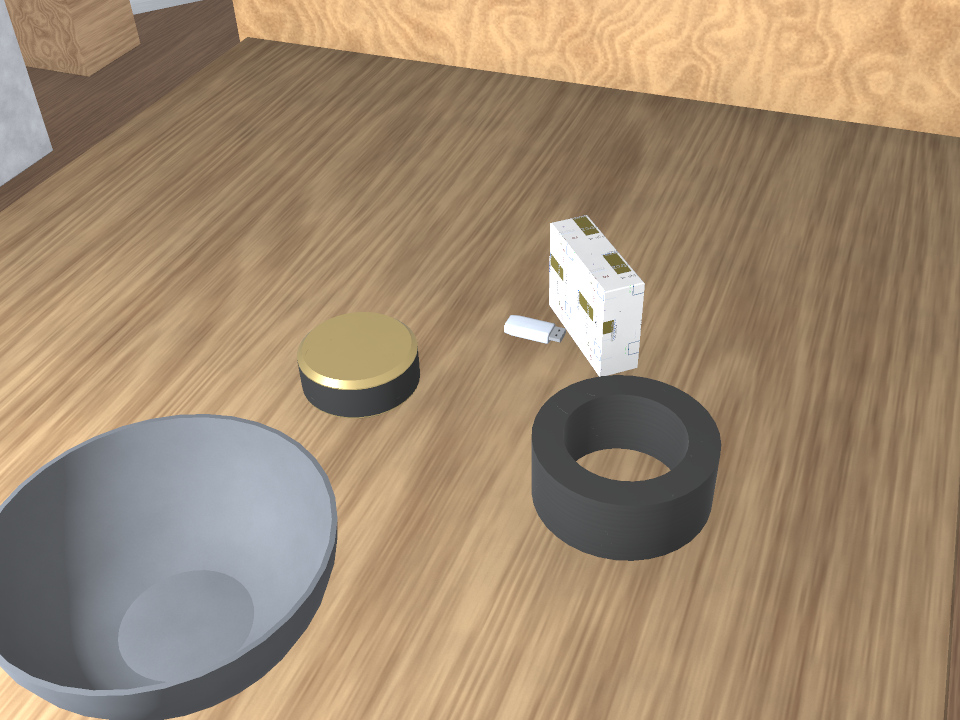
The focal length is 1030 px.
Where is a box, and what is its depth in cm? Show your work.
Location: (595, 295)
Edges: (550, 227), (638, 354)
Size in pixels = √((638 - 550)² + (354 - 227)²) = 155 px
Actual size ≈ 11.5 cm
Depth = focal length · actual size / size in pixels = 1030 · 11.5 / 155 = 76.4 cm
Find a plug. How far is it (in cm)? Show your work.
Location: (533, 329)
Edges: (505, 323), (563, 336)
Size in pixels = √((563 - 505)² + (336 - 323)²) = 59 px
Actual size ≈ 4.5 cm
Depth = focal length · actual size / size in pixels = 1030 · 4.5 / 59 = 78.6 cm
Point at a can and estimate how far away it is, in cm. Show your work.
Location: (359, 365)
Edges: (300, 373), (418, 356)
Size in pixels = √((418 - 300)² + (373 - 356)²) = 119 px
Actual size ≈ 8.2 cm
Depth = focal length · actual size / size in pixels = 1030 · 8.2 / 119 = 71.0 cm
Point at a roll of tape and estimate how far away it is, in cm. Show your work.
Location: (617, 505)
Edges: (531, 468), (717, 468)
Size in pixels = 717 - 531 = 186 px
Actual size ≈ 10.9 cm
Depth = focal length · actual size / size in pixels = 1030 · 10.9 / 186 = 60.4 cm
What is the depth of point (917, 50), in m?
0.970
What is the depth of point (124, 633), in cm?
58.1
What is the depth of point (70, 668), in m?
0.548
